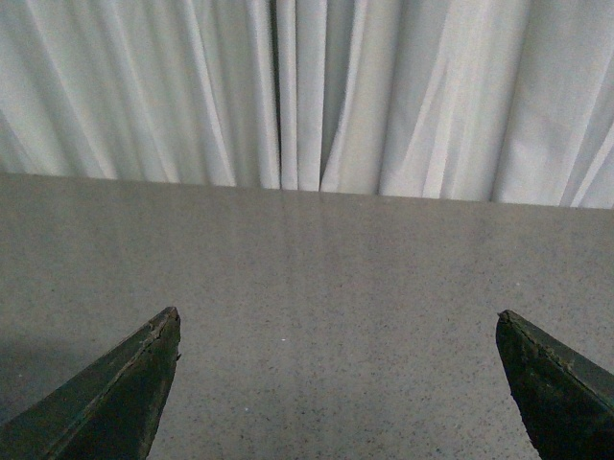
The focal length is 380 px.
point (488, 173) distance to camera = 62 centimeters.
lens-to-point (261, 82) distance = 59 centimeters.
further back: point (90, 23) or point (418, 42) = Point (90, 23).
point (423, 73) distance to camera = 52 centimeters.
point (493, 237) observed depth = 55 centimeters.
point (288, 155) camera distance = 66 centimeters.
